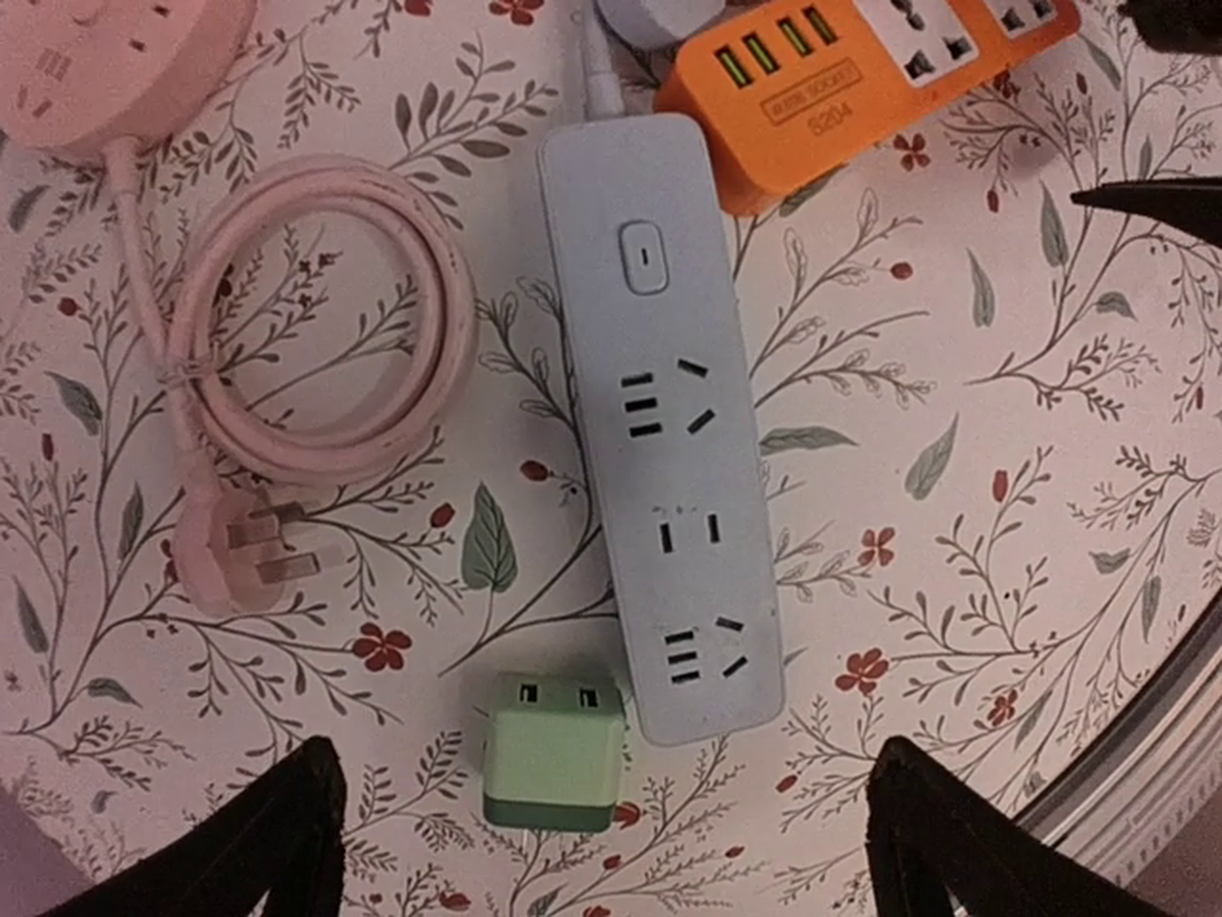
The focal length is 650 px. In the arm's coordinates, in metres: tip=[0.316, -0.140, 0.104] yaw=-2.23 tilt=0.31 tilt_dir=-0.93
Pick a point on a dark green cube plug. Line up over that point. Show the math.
Dark green cube plug: pixel (554, 753)
Where the gripper would land: (578, 577)
Offset right in the image: about -0.009 m
Offset up in the image: about -0.046 m
Image right, in the arm's axes = (cos(yaw), sin(yaw)) = (cos(-2.23), sin(-2.23)) = (-0.612, -0.790)
Image up, in the arm's axes = (-sin(yaw), cos(yaw)) = (0.790, -0.612)
Move = offset right * image right + offset up * image up = -0.009 * (-0.612, -0.790) + (-0.046) * (0.790, -0.612) = (-0.031, 0.035) m
New position = tip + move = (0.316, -0.140) + (-0.031, 0.035) = (0.285, -0.105) m
Length of the move = sqrt((-0.031)^2 + 0.035^2) = 0.047 m
Already lined up (within 0.02 m)? 0.047 >= 0.02, so no
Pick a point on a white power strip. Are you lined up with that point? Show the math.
White power strip: pixel (634, 218)
Where the gripper would land: (578, 577)
Offset right in the image: about 0.013 m
Offset up in the image: about 0.100 m
Image right, in the arm's axes = (cos(yaw), sin(yaw)) = (cos(-2.23), sin(-2.23)) = (-0.612, -0.790)
Image up, in the arm's axes = (-sin(yaw), cos(yaw)) = (0.790, -0.612)
Move = offset right * image right + offset up * image up = 0.013 * (-0.612, -0.790) + 0.100 * (0.790, -0.612) = (0.071, -0.071) m
New position = tip + move = (0.316, -0.140) + (0.071, -0.071) = (0.387, -0.211) m
Length of the move = sqrt(0.071^2 + (-0.071)^2) = 0.100 m
Lined up (within 0.02 m)? 0.100 >= 0.02, so no
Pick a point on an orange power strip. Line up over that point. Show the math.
Orange power strip: pixel (795, 85)
Where the gripper would land: (578, 577)
Offset right in the image: about 0.056 m
Offset up in the image: about 0.140 m
Image right, in the arm's axes = (cos(yaw), sin(yaw)) = (cos(-2.23), sin(-2.23)) = (-0.612, -0.790)
Image up, in the arm's axes = (-sin(yaw), cos(yaw)) = (0.790, -0.612)
Move = offset right * image right + offset up * image up = 0.056 * (-0.612, -0.790) + 0.140 * (0.790, -0.612) = (0.076, -0.130) m
New position = tip + move = (0.316, -0.140) + (0.076, -0.130) = (0.392, -0.270) m
Length of the move = sqrt(0.076^2 + (-0.130)^2) = 0.151 m
Already lined up (within 0.02 m)? 0.151 >= 0.02, so no
